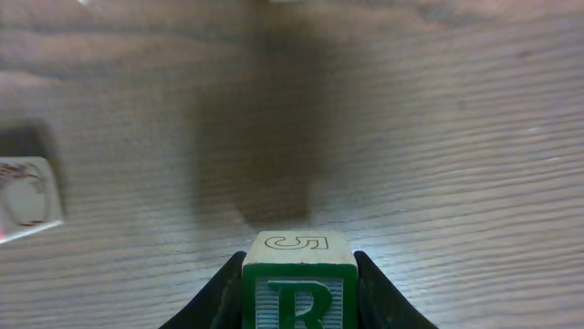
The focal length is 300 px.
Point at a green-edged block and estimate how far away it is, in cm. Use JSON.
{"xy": [301, 273], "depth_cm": 7.5}
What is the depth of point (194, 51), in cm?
13.1
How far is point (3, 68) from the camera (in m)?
0.126
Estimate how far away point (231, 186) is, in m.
0.134
